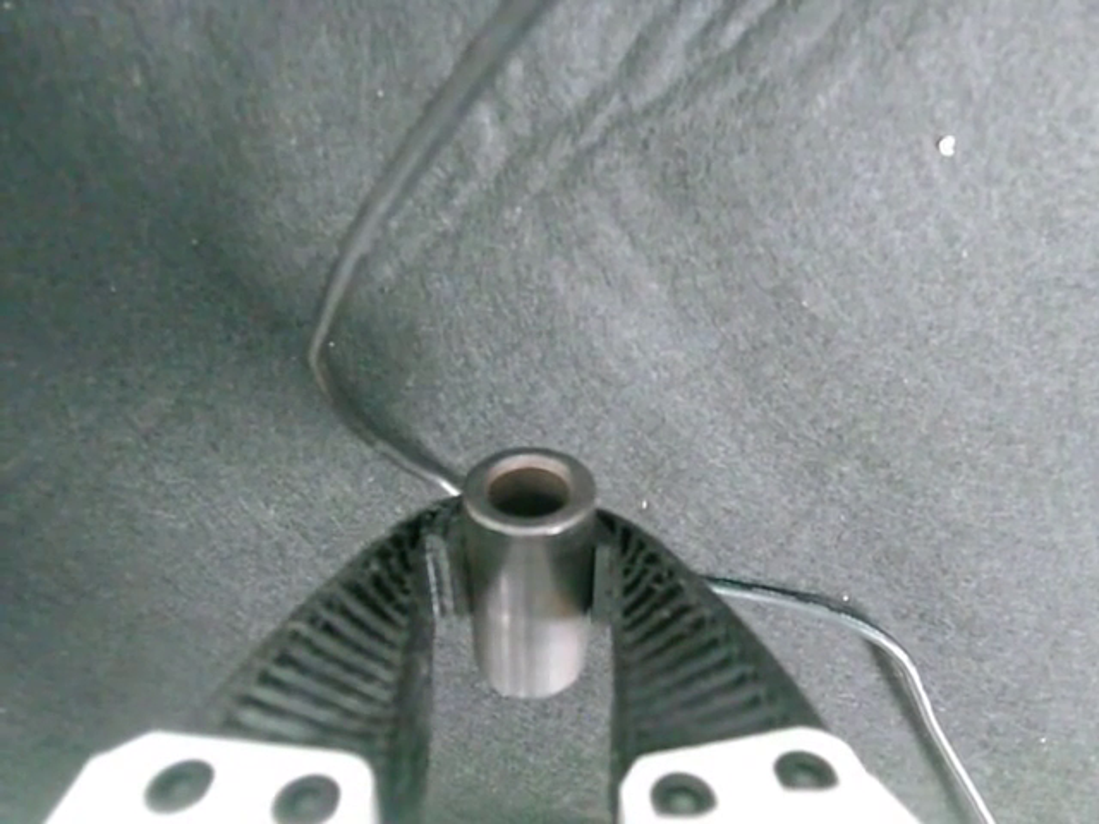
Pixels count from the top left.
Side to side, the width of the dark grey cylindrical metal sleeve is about 2.0 cm.
